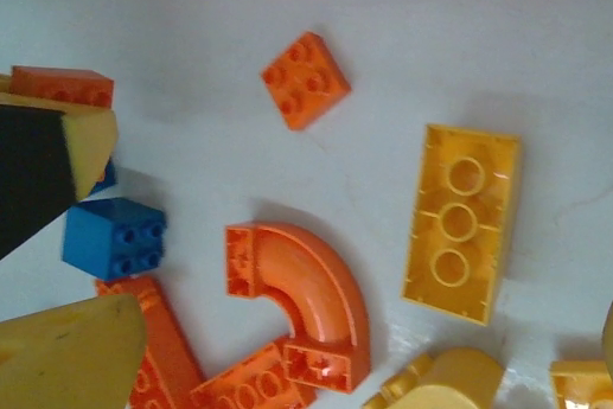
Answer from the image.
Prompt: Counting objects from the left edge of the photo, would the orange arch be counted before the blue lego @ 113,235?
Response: No.

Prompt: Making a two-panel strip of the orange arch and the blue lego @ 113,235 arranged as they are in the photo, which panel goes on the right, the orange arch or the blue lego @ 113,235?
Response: The orange arch.

